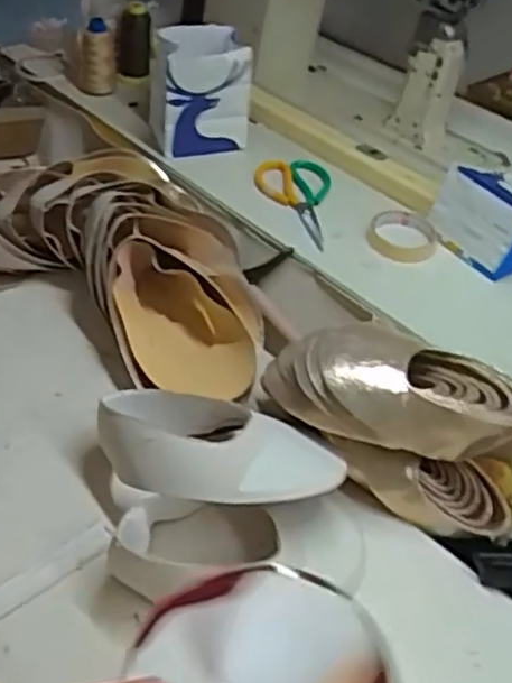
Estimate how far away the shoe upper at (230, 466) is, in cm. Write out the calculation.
Edge pixels: (97, 434), (346, 471)
True size ≈ 24.5 cm
Size in the image = √((346 − 97)² + (471 − 434)²) = 252 px
Focal length ≈ 770 px
Distance = focal length × true size / size in the image = 770 × 24.5 / 252 = 74.9 cm
